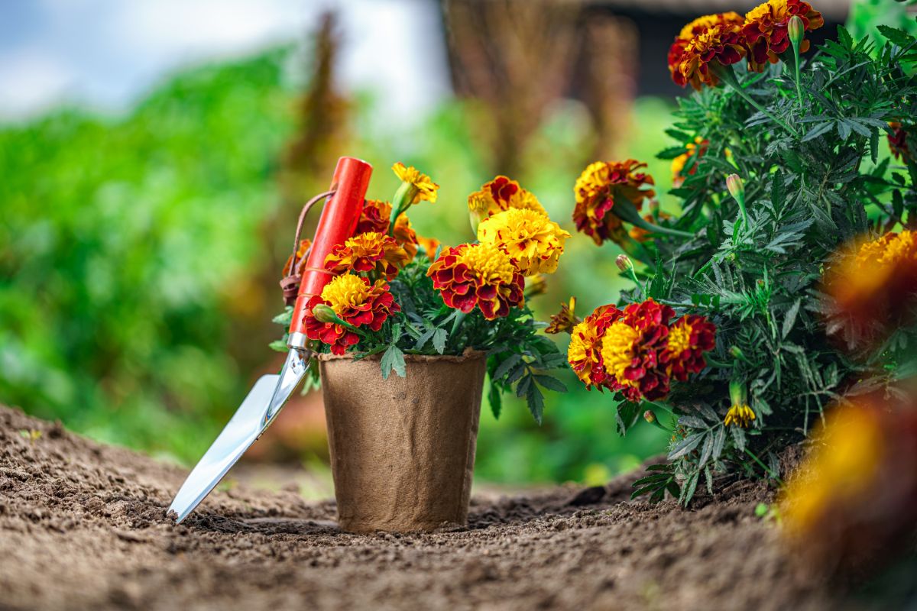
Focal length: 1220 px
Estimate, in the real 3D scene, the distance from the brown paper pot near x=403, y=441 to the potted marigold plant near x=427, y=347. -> 2.4 inches
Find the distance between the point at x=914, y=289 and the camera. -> 24.6 inches
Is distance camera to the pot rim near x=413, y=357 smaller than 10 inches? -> No
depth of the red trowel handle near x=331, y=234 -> 30.3 inches
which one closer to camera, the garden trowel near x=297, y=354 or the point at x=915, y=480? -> The point at x=915, y=480
